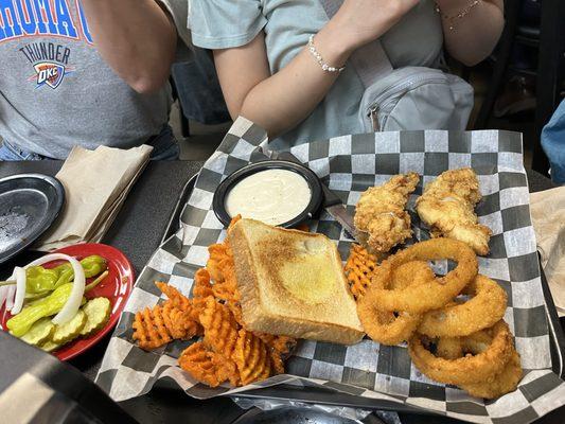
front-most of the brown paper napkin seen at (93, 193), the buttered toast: the buttered toast
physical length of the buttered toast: 5 inches
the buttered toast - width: 4 inches
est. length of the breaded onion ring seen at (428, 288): 4 inches
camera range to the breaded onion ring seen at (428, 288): 21 inches
